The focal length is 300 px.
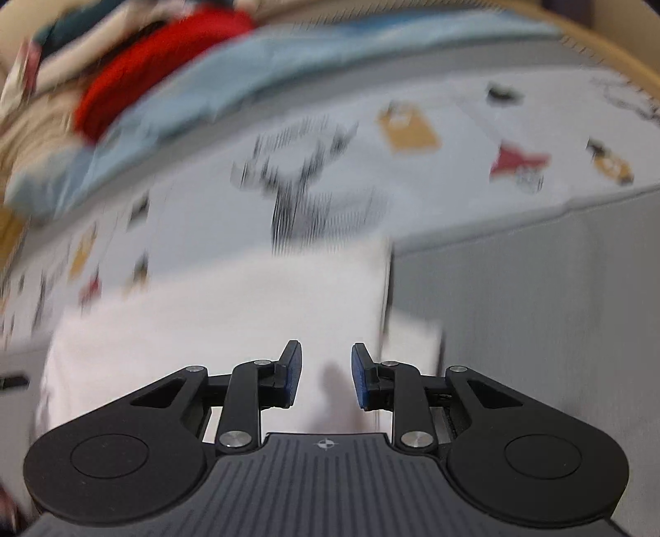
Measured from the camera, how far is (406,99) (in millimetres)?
381

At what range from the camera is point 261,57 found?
508 mm

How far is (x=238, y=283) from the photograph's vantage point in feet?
0.920

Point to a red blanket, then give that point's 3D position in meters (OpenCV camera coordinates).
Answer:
(165, 70), at (-0.388, -0.500, 0.547)

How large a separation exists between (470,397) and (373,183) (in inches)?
10.39

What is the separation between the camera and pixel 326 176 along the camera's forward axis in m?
0.332

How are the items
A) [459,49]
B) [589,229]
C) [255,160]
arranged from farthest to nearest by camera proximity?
[459,49] > [255,160] > [589,229]

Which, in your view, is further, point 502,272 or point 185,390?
point 502,272

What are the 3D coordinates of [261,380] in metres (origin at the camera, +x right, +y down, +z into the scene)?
(-0.021, 0.032, 0.094)

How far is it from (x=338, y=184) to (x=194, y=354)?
8.73 inches

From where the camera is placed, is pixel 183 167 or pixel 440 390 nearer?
pixel 440 390

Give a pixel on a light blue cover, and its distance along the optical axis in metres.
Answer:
(248, 70), 0.524 metres

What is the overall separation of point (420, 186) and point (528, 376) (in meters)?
0.197

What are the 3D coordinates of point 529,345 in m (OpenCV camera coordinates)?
(0.137, 0.045, 0.174)

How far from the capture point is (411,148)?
0.317 meters

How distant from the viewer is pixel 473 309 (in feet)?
0.663

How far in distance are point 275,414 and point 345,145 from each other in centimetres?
30.7

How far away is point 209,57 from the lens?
527mm

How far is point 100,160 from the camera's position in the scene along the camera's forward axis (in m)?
0.679
